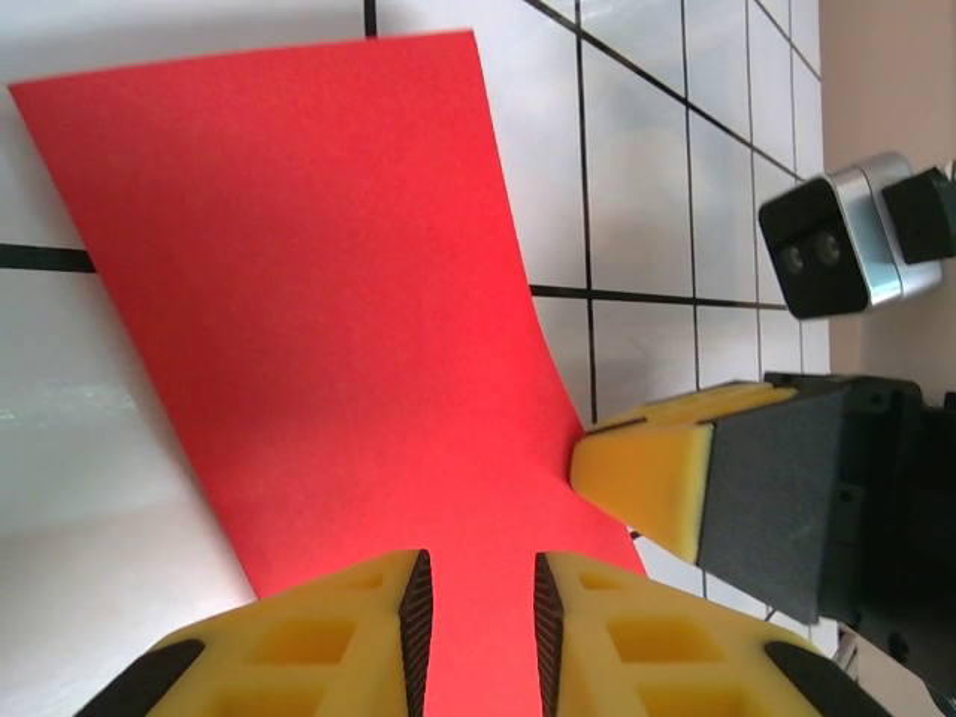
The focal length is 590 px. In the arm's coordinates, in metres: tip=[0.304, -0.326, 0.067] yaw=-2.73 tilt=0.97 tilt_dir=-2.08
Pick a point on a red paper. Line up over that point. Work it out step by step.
Red paper: at (290, 212)
Going straight down, the gripper lands at: (291, 526)
Offset right in the image ≈ -0.006 m
Offset up in the image ≈ 0.067 m
Image right, in the arm's axes = (cos(yaw), sin(yaw)) = (cos(-2.73), sin(-2.73)) = (-0.916, -0.400)
Image up, in the arm's axes = (-sin(yaw), cos(yaw)) = (0.400, -0.916)
Move = offset right × image right + offset up × image up = -0.006 × (-0.916, -0.400) + 0.067 × (0.400, -0.916) = (0.032, -0.059) m
Target = tip + move = (0.304, -0.326) + (0.032, -0.059) = (0.336, -0.385) m
Length of the move = √(0.032² + (-0.059)²) = 0.067 m
Lined up before moving (within 0.02 m)? 0.067 ≥ 0.02, so no
